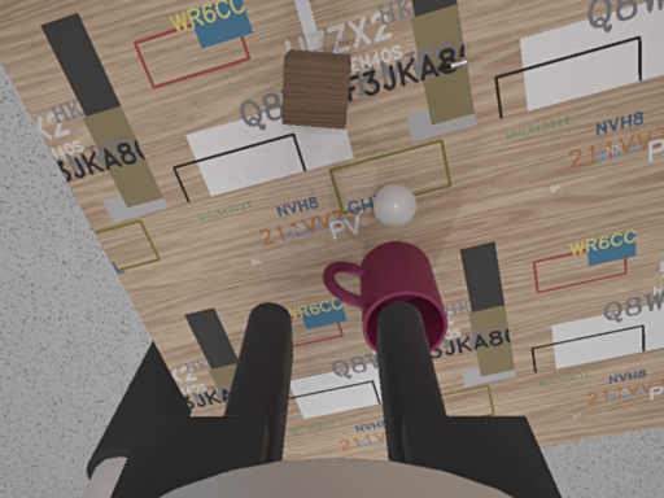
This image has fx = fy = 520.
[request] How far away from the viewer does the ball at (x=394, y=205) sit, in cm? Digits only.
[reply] 40.9
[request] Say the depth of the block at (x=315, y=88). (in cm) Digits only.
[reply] 35.7
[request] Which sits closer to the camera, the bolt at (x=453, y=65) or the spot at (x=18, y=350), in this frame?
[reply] bolt at (x=453, y=65)
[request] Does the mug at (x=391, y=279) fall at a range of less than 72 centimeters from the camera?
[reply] Yes.
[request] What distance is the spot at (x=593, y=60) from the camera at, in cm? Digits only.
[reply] 38.9
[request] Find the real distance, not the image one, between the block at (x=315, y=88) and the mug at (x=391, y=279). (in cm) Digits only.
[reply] 15.4
